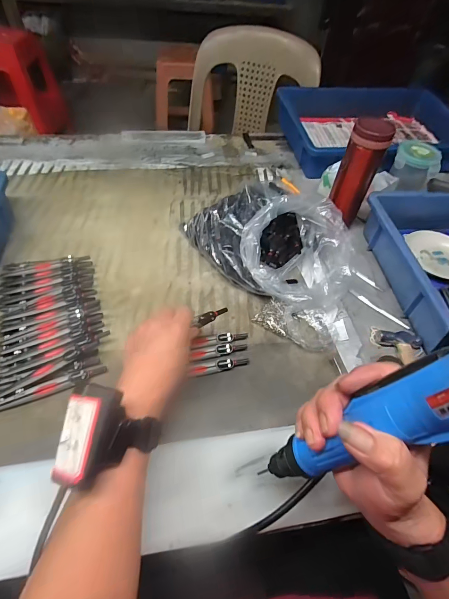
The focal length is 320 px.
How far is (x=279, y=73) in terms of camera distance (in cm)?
96.6

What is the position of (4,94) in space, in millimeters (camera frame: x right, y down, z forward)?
(-1122, -1043, 1621)

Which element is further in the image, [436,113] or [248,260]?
[436,113]

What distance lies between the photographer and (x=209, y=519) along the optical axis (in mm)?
314

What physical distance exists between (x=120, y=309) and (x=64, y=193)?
1.023 ft

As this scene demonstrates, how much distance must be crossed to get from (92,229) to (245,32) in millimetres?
792

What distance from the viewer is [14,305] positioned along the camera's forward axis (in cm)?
45.1

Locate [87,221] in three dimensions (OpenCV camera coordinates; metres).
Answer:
(-0.249, -0.142, 0.579)

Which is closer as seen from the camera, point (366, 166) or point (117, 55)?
point (366, 166)

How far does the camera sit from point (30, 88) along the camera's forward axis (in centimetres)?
165.5

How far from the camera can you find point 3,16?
69.15 inches

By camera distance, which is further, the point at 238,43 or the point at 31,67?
the point at 31,67

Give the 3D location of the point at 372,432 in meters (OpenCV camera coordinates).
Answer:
(0.087, 0.078, 0.187)

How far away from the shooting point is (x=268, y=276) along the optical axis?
46.1 centimetres

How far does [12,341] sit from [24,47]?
1862 mm

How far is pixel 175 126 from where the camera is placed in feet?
6.121

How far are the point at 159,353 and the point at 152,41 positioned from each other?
2.575 metres

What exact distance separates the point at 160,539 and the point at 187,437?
9.7cm

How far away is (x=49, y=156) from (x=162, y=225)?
13.56 inches

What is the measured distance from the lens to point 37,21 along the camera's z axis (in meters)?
1.890

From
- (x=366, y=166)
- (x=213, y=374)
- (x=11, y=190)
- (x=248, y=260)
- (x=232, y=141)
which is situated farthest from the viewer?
(x=232, y=141)

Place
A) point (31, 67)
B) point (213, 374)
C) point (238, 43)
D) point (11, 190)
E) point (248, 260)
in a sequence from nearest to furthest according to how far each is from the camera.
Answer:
point (213, 374), point (248, 260), point (11, 190), point (238, 43), point (31, 67)

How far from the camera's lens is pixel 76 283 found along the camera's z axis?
462 mm
